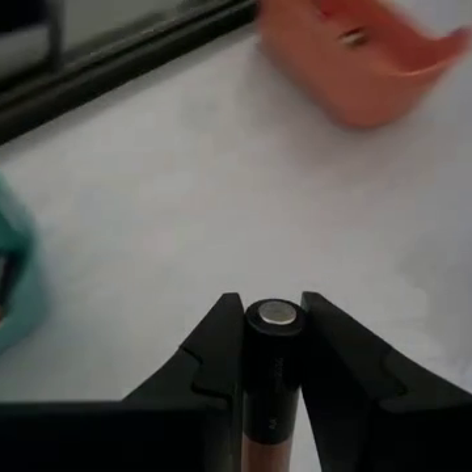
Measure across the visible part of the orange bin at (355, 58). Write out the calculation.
Physical span ~ 13.5 cm
Edge pixels: (261, 32), (434, 84)
Span in pixels = sqrt((434 - 261)**2 + (84 - 32)**2) = 181 px
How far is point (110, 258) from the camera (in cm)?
24.6
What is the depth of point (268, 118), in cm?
31.6
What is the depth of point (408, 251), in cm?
27.4
